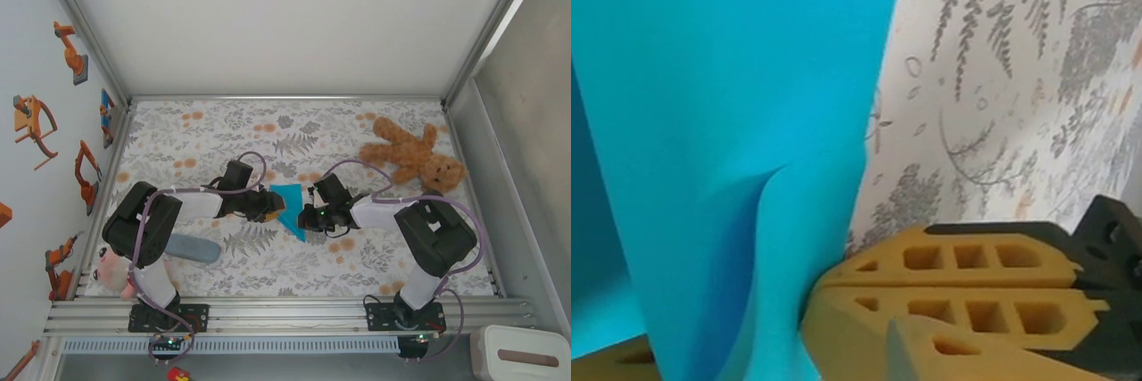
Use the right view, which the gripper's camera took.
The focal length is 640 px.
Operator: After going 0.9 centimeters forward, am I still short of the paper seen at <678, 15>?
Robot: yes
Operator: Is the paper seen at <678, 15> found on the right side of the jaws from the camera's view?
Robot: no
